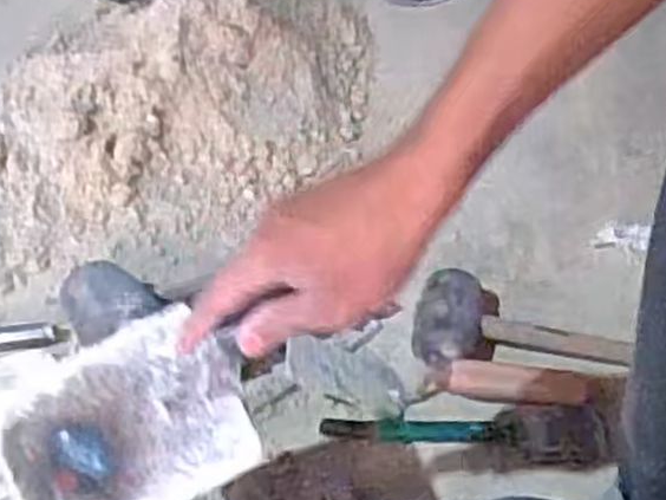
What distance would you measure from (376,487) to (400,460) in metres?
0.035

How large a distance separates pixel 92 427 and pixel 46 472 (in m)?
0.034

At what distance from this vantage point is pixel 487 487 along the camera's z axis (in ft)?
2.432

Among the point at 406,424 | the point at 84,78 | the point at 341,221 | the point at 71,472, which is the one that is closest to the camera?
the point at 341,221

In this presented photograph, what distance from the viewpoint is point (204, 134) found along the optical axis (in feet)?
3.318

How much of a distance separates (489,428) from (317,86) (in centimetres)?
48.5

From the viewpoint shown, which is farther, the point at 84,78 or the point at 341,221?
the point at 84,78

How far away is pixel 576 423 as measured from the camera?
0.775 m

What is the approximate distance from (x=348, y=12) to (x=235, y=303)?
2.671ft

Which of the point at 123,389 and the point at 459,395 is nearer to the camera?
the point at 123,389

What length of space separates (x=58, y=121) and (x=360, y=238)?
668 millimetres

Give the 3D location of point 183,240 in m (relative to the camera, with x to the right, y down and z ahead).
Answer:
(-0.151, -0.009, 0.932)

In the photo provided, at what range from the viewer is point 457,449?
76.7cm

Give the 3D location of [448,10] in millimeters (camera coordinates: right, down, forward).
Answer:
(163, -337, 1282)

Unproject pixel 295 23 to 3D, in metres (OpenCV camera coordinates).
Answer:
(-0.044, -0.274, 1.108)

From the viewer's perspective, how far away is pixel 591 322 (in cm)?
86.8

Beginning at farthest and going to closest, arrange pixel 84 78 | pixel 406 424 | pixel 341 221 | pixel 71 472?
1. pixel 84 78
2. pixel 406 424
3. pixel 71 472
4. pixel 341 221

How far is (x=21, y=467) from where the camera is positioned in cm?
51.5

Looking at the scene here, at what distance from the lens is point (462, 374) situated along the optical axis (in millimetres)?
796

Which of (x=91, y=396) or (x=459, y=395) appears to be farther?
(x=459, y=395)

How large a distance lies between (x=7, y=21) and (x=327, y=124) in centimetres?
46.8

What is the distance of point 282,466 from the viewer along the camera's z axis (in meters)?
0.747

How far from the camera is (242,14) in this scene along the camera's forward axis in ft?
3.449
